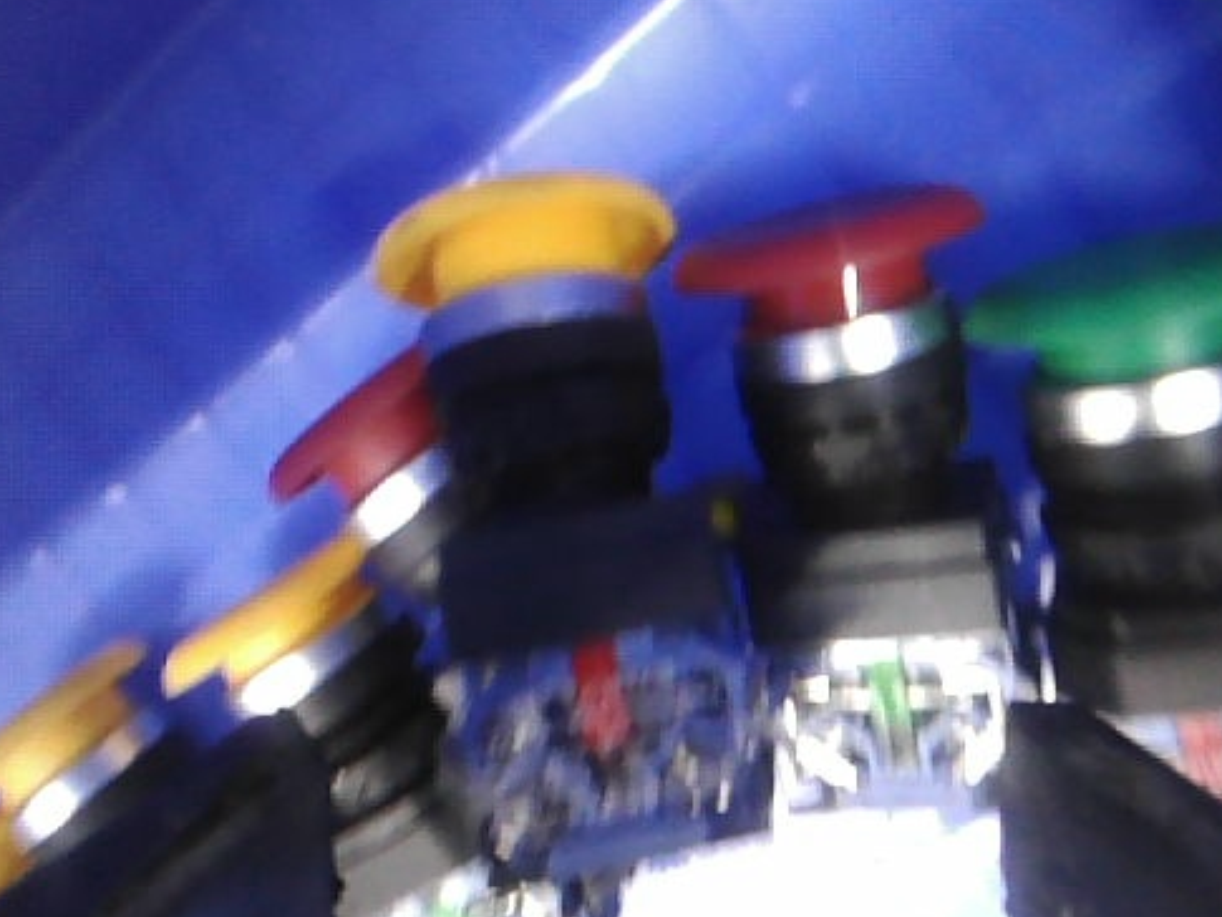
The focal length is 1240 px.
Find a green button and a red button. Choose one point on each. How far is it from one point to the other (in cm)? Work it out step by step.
Green button: at (1140, 301), depth ≈ 13.4 cm
Red button: at (832, 230), depth ≈ 14.4 cm
Gap across the image ≈ 3.3 cm
Depth gap = 14.4 − 13.4 = 1.0 cm
Straight-line distance = √(gap across the image² + depth gap²) = √(3.3² + 1.0²) = 3.4 cm
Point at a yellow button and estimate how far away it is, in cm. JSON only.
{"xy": [520, 230], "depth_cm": 15.7}
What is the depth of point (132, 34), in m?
0.180
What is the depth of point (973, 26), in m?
0.163
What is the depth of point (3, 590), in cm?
22.7
